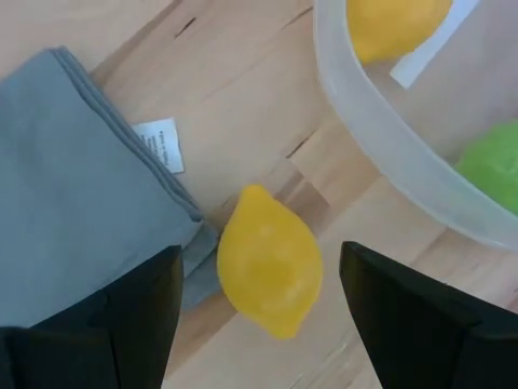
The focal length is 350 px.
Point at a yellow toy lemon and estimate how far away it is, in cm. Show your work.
Location: (269, 253)
Edge pixels: (225, 230), (317, 296)
Size in the image = √((317 − 225)² + (296 − 230)²) = 113 px
Physical size ≈ 4.5 cm
Distance from the camera = focal length × physical size / size in the image = 350 × 4.5 / 113 = 13.9 cm
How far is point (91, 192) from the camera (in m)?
0.152
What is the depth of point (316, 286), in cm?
14.0
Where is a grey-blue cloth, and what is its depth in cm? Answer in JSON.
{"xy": [33, 203], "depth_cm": 15.1}
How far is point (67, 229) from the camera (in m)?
0.152
